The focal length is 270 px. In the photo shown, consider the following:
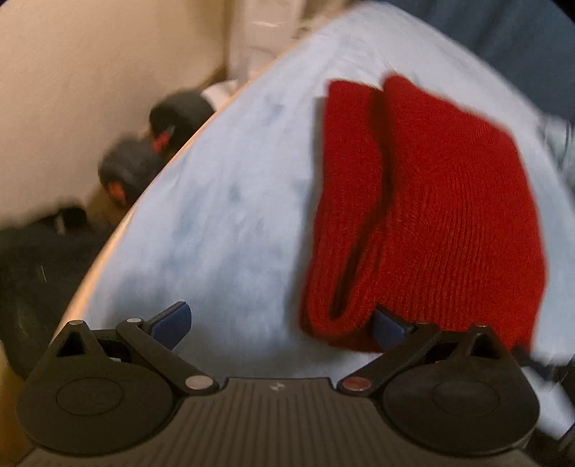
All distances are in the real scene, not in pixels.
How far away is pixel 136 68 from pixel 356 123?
25.54 inches

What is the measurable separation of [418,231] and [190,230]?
0.521 feet

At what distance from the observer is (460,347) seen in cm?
6.9

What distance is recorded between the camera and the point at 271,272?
0.188 m

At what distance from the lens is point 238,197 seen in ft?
0.699

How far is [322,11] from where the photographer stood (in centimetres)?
89.5

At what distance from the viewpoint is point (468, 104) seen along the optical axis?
0.427m

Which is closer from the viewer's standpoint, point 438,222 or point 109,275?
point 438,222

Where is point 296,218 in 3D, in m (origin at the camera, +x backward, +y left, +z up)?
(-0.212, -0.014, 0.016)

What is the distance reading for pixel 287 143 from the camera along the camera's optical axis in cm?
25.2

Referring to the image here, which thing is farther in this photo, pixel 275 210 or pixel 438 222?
pixel 275 210

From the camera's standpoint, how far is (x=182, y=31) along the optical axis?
1.929ft

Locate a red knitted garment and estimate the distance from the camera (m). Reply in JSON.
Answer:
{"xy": [442, 201], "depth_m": 0.154}

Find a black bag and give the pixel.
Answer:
(32, 266)

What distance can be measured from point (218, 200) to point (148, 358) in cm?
15.7

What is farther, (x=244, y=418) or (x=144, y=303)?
(x=144, y=303)

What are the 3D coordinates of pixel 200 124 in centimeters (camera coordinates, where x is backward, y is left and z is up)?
(-65.8, 21.4, 31.3)

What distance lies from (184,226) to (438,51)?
0.901 meters

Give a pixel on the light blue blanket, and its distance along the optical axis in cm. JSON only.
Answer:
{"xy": [223, 201], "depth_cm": 20.9}

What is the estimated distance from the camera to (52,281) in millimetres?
261
